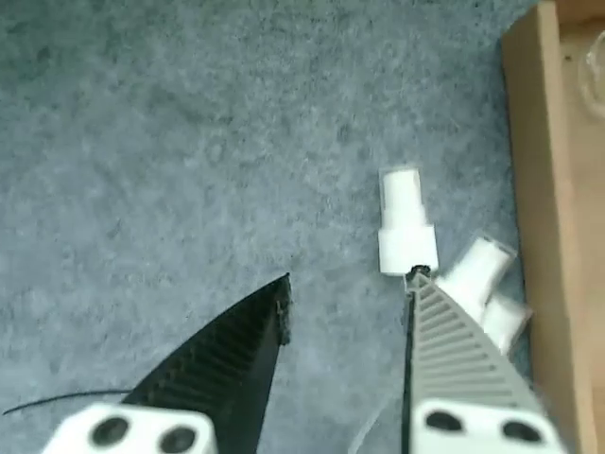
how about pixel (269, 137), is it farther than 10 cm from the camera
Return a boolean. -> True
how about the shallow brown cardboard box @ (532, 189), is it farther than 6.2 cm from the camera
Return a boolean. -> True
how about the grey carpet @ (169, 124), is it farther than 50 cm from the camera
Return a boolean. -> False
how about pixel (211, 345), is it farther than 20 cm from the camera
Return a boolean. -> False
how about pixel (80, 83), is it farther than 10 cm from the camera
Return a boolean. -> True
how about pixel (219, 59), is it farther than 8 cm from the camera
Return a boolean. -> True
